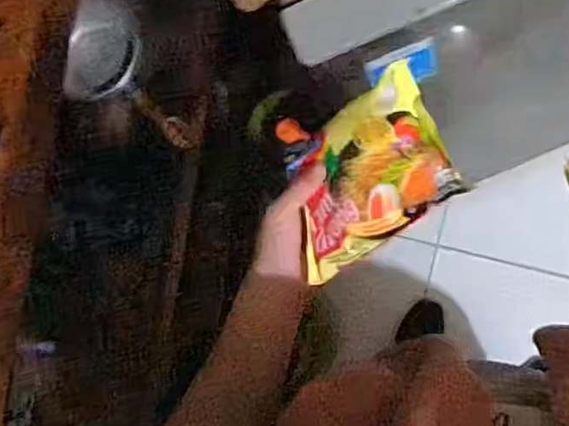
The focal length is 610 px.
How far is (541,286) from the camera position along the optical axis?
140.1 centimetres

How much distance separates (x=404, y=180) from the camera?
0.42m

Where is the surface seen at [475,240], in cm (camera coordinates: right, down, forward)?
(46.5, 6.6, 144.7)

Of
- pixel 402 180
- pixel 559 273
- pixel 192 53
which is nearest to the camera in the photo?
pixel 402 180

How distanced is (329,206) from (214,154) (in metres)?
0.74

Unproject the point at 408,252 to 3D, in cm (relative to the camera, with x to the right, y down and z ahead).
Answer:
(30.2, 9.7, 145.4)

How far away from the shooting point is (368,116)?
1.411ft

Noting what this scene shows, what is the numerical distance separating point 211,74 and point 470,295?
2.682ft

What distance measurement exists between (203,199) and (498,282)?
0.76m

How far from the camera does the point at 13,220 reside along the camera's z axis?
0.70 metres

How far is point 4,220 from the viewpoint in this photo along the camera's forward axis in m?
0.70

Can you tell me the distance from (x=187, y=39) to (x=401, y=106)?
29.91 inches

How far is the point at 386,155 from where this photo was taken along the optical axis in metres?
0.42

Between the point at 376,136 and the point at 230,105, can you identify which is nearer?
the point at 376,136

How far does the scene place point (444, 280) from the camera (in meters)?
1.45

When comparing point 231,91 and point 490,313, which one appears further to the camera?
point 490,313

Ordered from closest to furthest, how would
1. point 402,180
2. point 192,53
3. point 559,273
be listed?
1. point 402,180
2. point 192,53
3. point 559,273

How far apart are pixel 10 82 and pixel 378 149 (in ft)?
1.54

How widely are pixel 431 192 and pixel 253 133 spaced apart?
2.686ft

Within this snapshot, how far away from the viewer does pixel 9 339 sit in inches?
28.34

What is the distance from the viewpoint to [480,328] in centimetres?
147.8

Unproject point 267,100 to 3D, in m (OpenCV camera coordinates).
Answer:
(-0.030, -0.219, 1.207)

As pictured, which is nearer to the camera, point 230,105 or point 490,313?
point 230,105
